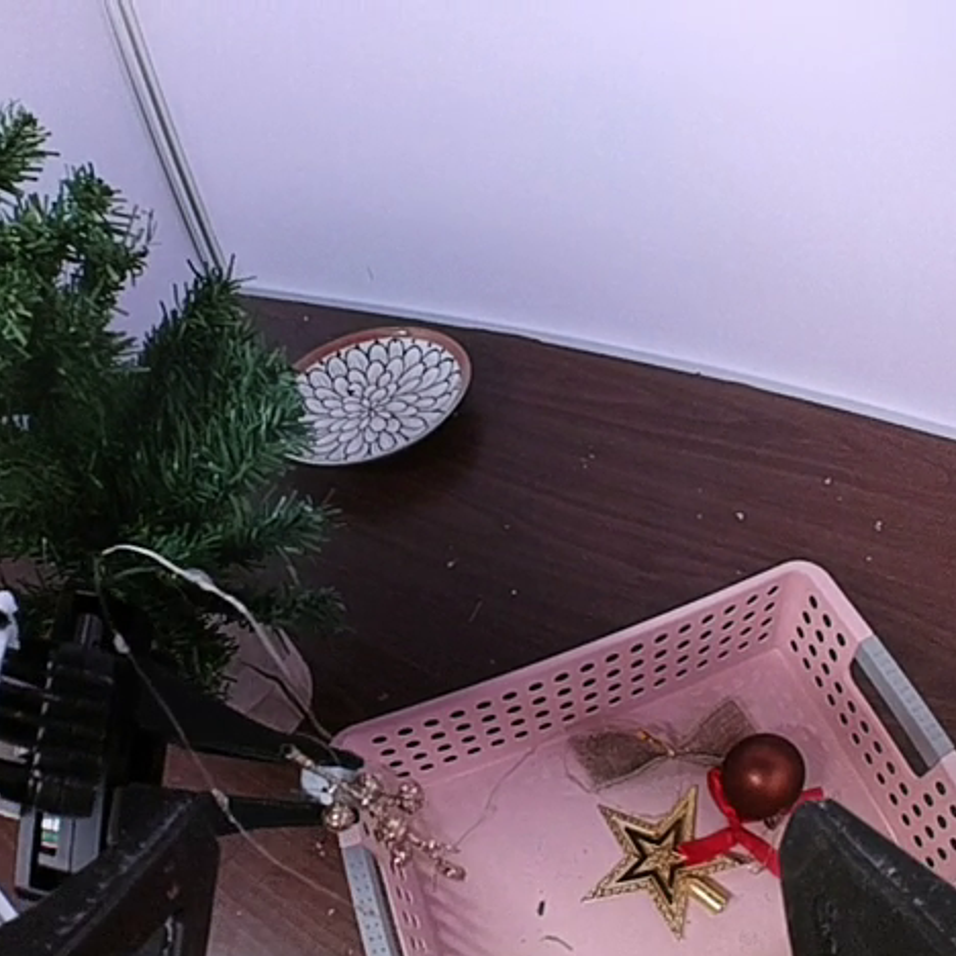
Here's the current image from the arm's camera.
<question>To turn away from the pink basket @ (779, 644), should the wrist camera pan left or right?
(a) left
(b) right</question>
<answer>a</answer>
<question>A person stands opposite the camera, facing it. Is 'reach left from the gold star' the right advice for getting the tree?
(a) yes
(b) no</question>
<answer>b</answer>
<question>Which side of the image centre is crowded by the gold star, left or right?
(a) left
(b) right</question>
<answer>b</answer>
<question>Suppose a hand presses on the camera-view left side of the tree and shoves it sideways; will the tree go away from the gripper or toward the gripper?
(a) toward the gripper
(b) away from the gripper</question>
<answer>a</answer>
<question>Suppose the picture is drawn on a screen starting at its top row. Which shows up first, the gold star or the tree?
(a) the gold star
(b) the tree</question>
<answer>b</answer>
